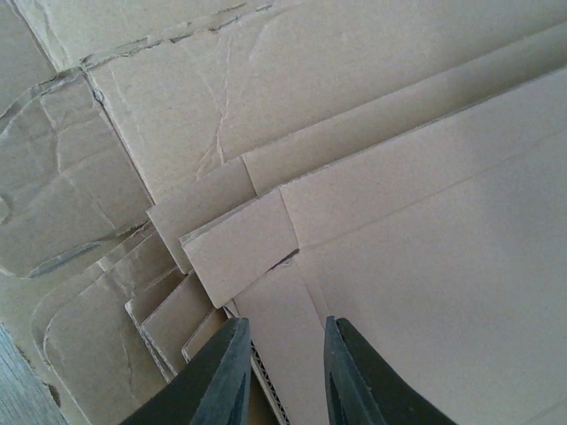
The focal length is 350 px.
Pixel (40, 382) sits 14 centimeters from the camera.
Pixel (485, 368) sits 16 centimeters from the camera.
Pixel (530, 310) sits 16 centimeters from the camera.
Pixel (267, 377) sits 13 centimeters from the camera.
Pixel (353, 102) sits 14 centimeters from the camera.
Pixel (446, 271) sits 15 centimeters from the camera.
